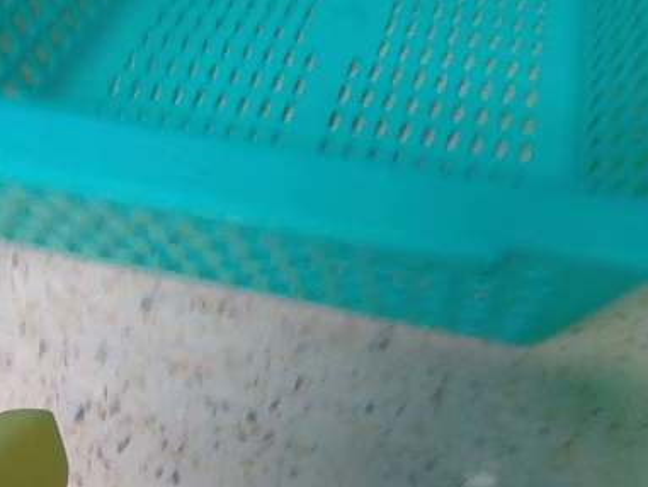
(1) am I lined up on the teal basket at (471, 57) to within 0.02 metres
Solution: no
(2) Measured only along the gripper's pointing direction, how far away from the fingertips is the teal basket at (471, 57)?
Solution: 20.4 centimetres
